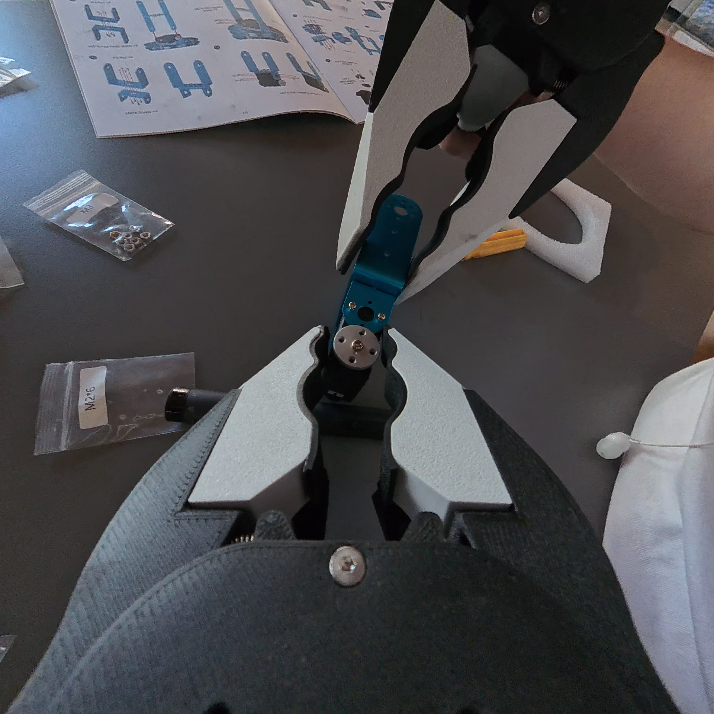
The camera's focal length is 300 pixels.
What's the 3D distance the point at (344, 448) to the dark grey matte bench at pixel (239, 293) in inches?
Answer:
4 inches
does the camera sit more than 10 inches from the dark grey matte bench at pixel (239, 293)
Answer yes or no.
Answer:
no
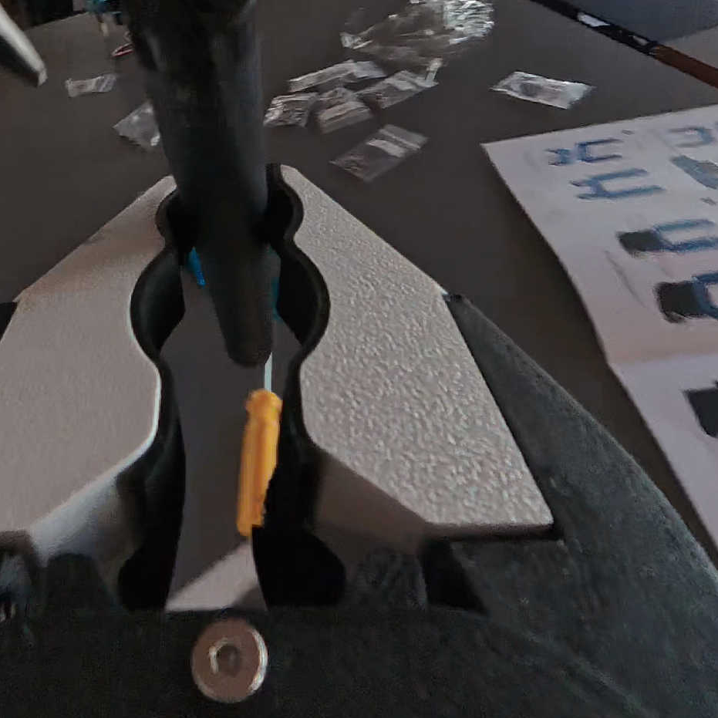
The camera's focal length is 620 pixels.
What's the 3D distance the orange screwdriver at pixel (257, 460) to the point at (292, 18) in inches?
Answer:
23 inches
does the camera sit more than 20 inches from the orange screwdriver at pixel (257, 460)
Answer yes or no.
Answer:
no
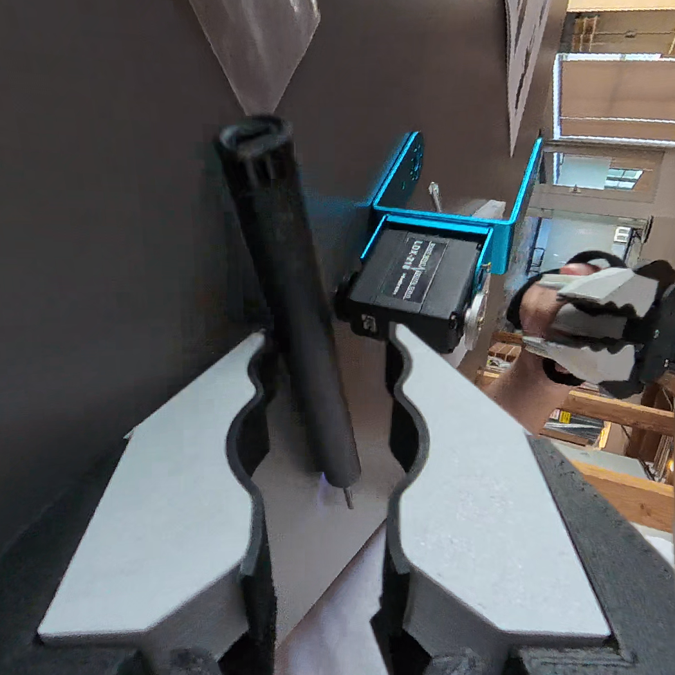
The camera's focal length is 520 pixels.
What's the 3D distance the point at (468, 81) to the black electric screwdriver at pixel (286, 296) in inches?
Answer:
9 inches
does the camera sit more than 5 inches from the point at (372, 334)
Answer yes or no.
Answer:
yes
